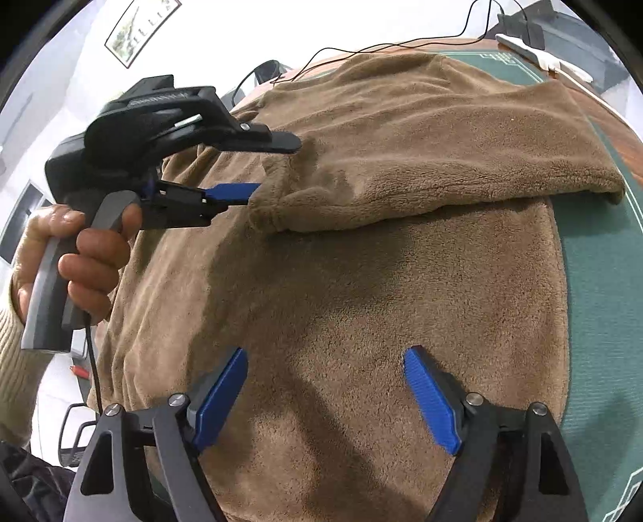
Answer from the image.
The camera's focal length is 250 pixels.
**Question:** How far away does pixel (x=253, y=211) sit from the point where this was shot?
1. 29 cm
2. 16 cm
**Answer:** 2

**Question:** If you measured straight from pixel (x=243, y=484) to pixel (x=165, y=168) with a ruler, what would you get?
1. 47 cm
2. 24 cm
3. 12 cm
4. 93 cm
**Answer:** 1

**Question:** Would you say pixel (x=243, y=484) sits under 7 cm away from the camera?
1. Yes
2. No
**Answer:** 2

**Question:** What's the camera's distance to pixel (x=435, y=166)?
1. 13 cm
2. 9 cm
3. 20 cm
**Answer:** 1

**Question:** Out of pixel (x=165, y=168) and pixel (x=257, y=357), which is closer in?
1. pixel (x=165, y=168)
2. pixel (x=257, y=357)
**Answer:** 2

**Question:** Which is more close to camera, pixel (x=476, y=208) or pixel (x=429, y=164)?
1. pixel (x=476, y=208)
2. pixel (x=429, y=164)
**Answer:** 1

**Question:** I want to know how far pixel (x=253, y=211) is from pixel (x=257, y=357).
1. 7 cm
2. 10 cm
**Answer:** 2

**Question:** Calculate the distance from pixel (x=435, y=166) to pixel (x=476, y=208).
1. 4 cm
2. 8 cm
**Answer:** 1

